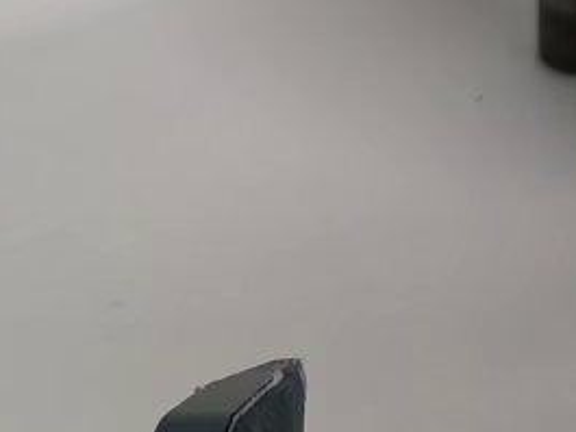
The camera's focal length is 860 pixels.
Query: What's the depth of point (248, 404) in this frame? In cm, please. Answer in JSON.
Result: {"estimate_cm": 8.1}
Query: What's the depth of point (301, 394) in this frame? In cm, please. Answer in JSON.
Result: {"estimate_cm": 10.2}
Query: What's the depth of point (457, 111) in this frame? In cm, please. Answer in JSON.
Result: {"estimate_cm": 22.1}
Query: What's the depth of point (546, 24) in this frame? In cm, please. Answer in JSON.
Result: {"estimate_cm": 22.7}
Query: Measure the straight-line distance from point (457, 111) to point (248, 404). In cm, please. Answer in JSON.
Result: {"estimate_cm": 15.4}
